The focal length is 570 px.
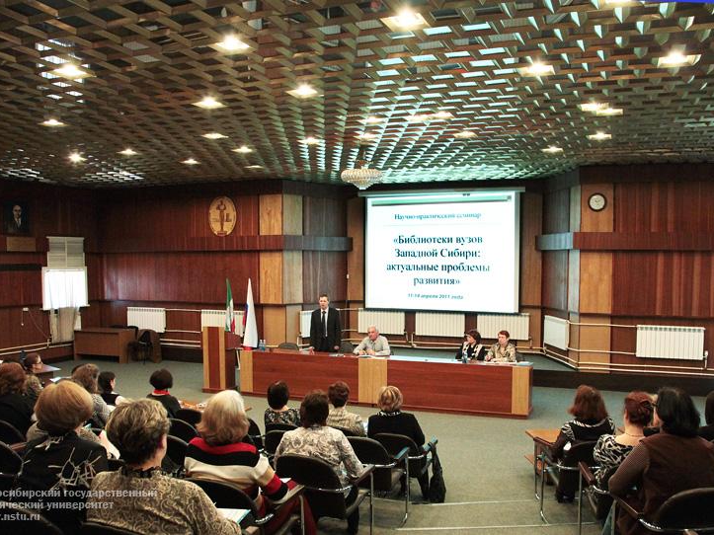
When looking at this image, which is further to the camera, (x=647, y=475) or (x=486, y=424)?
(x=486, y=424)

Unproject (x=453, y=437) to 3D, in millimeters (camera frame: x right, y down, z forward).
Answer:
(1153, 2032, 6838)

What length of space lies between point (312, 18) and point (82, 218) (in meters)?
10.7

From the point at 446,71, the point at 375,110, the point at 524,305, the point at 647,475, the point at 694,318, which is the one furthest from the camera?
the point at 524,305

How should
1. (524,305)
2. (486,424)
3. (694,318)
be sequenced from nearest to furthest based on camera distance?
(486,424) → (694,318) → (524,305)

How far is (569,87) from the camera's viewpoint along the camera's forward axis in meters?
5.23

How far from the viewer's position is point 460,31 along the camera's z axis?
155 inches

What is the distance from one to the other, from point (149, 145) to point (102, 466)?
6.14 meters

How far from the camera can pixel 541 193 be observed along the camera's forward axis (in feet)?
37.8

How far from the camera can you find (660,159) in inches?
351

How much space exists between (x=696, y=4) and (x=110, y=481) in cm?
412

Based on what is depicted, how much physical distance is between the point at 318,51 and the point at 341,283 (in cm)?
865

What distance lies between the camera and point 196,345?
1206 centimetres

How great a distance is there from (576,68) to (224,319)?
8809mm

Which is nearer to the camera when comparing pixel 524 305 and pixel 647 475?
pixel 647 475

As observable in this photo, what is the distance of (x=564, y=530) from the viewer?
13.9 feet

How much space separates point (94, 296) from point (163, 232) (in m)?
2.29

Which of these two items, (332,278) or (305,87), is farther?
(332,278)

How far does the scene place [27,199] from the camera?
37.3 ft

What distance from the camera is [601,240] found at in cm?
955

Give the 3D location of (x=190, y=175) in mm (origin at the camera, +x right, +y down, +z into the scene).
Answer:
(-3151, -1743, 10702)

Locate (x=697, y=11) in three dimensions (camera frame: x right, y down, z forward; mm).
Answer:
(2145, -1614, 3647)

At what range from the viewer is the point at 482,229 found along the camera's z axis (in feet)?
37.3
